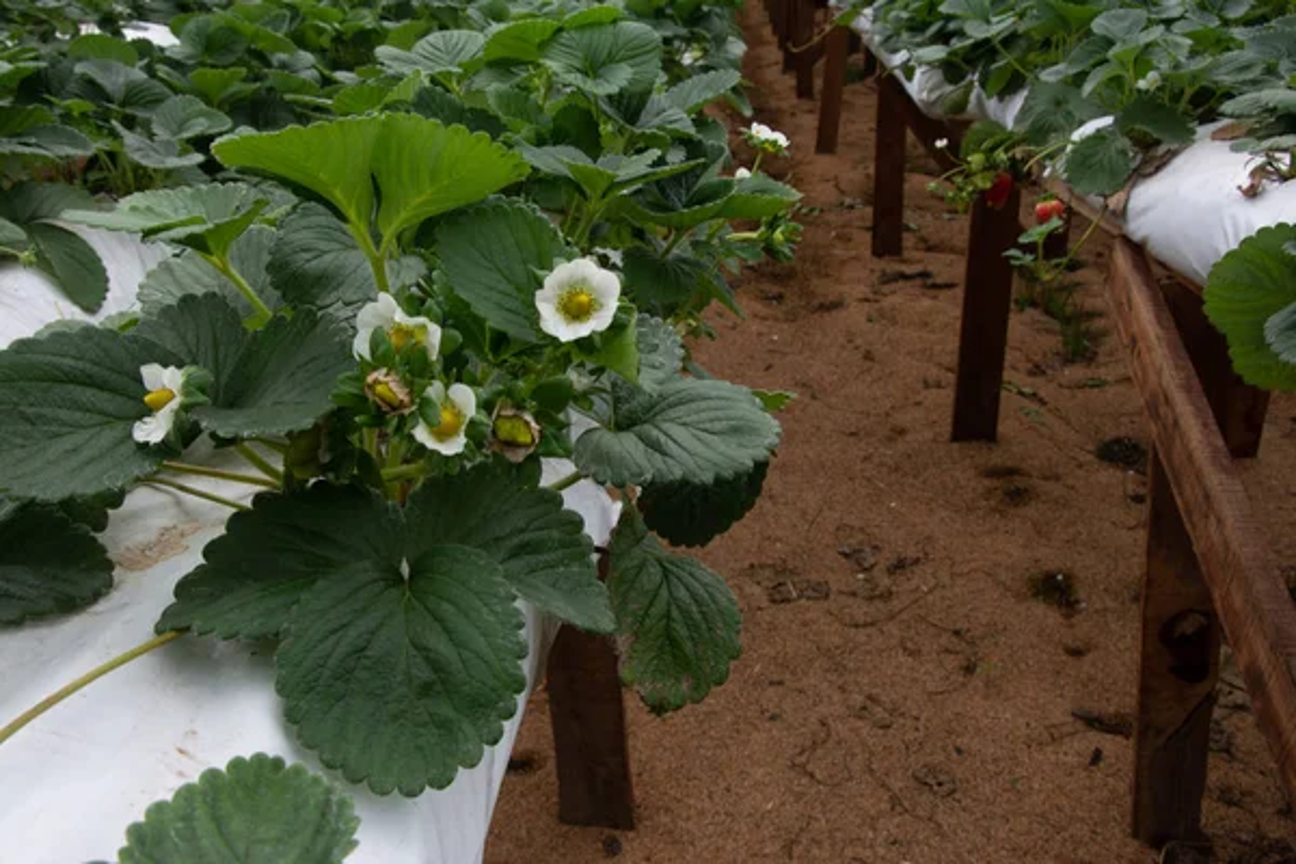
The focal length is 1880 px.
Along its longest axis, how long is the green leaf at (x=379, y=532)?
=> 6.2 inches
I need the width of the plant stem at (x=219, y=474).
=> 0.1 inches
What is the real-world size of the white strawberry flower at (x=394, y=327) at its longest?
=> 1.2 inches
